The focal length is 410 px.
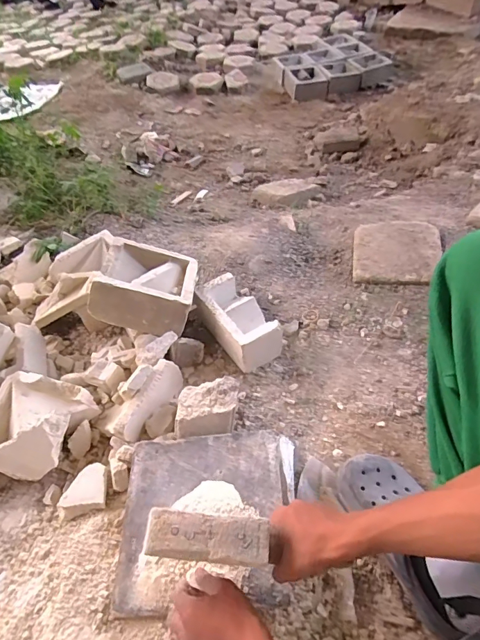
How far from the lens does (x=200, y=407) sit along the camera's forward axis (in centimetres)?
73.1

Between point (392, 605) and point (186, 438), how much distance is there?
0.384m

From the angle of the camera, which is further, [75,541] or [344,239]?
[344,239]

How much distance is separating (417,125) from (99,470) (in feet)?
5.228

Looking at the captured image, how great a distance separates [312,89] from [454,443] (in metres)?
2.322

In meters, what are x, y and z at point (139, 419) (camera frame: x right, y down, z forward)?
(-0.183, 0.181, 0.749)

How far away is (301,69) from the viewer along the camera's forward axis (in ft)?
7.581

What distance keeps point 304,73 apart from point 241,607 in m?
2.515

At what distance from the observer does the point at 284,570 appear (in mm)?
479

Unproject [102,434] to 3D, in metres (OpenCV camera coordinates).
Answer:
(-0.266, 0.221, 0.797)

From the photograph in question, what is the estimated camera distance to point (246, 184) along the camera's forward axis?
1759mm

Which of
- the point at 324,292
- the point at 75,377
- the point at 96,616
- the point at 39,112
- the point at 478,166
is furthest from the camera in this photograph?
the point at 39,112

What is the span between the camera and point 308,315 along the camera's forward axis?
3.097ft

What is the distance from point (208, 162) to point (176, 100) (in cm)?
64.1

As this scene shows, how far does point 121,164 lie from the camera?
1853mm

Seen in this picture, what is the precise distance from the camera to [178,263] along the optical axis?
0.960m

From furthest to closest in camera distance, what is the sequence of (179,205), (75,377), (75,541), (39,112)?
(39,112), (179,205), (75,377), (75,541)

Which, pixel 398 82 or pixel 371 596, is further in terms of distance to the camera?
pixel 398 82

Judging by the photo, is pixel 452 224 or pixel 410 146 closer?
pixel 452 224

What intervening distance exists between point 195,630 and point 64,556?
267mm

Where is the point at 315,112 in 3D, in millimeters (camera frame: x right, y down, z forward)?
(410, -1121, 2225)

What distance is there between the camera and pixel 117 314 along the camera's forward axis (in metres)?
0.852

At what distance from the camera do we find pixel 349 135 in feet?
5.940
